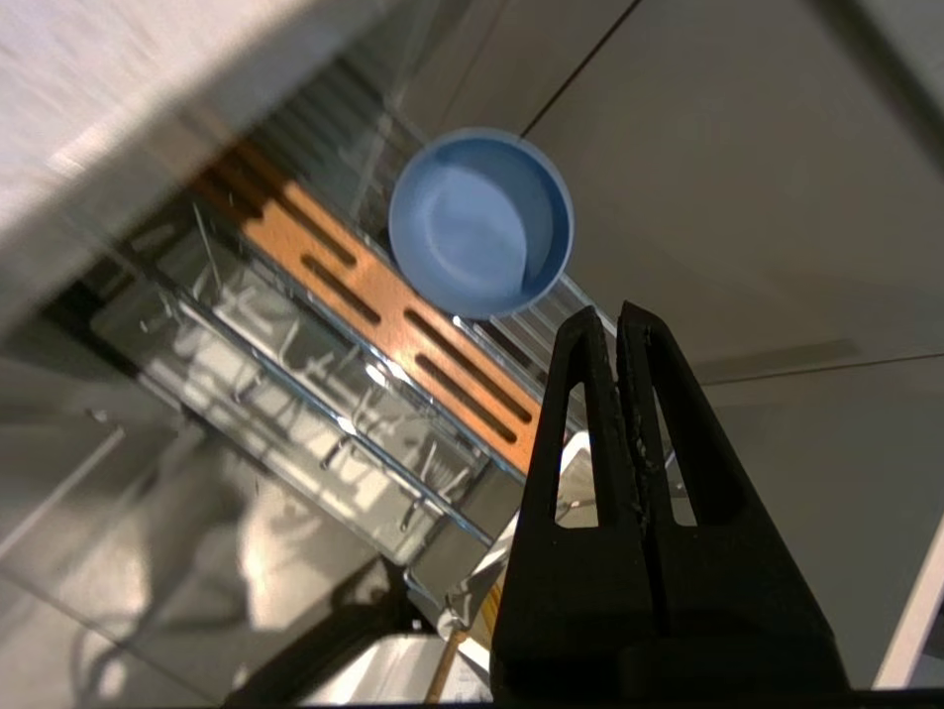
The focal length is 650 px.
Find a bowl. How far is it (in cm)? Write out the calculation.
Pixel: (478, 223)
Opposite edges: (413, 156), (547, 291)
Size in pixels = √((547 - 413)² + (291 - 156)²) = 190 px
Actual size ≈ 12.4 cm
Distance = focal length · actual size / size in pixels = 650 · 12.4 / 190 = 42.4 cm
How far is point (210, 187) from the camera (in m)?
0.405
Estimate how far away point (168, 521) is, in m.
0.825
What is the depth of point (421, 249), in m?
0.427
